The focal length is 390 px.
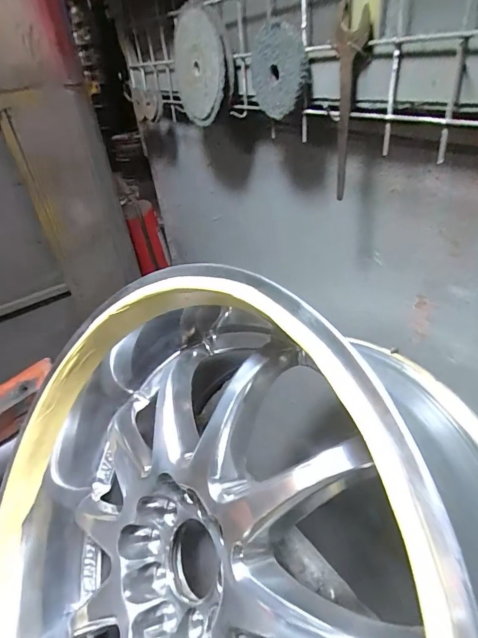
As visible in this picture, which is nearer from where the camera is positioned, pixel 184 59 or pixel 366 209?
pixel 366 209

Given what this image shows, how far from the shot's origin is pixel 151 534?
38.1cm

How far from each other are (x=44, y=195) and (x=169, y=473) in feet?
3.621

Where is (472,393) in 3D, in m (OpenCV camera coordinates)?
(0.255, 0.081, 0.429)

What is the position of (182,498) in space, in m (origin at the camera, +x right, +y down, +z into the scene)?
(-0.052, 0.164, 0.360)

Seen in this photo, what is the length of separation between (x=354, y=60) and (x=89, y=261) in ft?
3.761

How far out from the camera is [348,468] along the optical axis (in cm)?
26.1

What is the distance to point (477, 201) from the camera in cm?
34.8

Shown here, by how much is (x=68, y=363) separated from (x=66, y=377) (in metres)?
0.019

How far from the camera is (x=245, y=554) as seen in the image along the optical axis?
280 millimetres

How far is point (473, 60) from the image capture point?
28.0 cm

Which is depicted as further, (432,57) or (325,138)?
(325,138)

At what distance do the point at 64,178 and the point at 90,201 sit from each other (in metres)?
0.105

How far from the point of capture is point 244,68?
0.480 meters

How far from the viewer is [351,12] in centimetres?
33.3

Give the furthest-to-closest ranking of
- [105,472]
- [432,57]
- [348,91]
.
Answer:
[105,472], [348,91], [432,57]

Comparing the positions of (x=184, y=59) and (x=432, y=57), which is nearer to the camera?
(x=432, y=57)

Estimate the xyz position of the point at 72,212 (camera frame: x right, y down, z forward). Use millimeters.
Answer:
(-525, -335, 1247)

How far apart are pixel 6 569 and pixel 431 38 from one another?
62.8 centimetres

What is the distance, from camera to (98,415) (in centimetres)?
48.0

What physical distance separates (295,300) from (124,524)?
0.910 ft

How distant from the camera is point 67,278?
4.348 feet

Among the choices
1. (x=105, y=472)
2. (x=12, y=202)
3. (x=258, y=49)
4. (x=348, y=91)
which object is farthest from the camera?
(x=12, y=202)
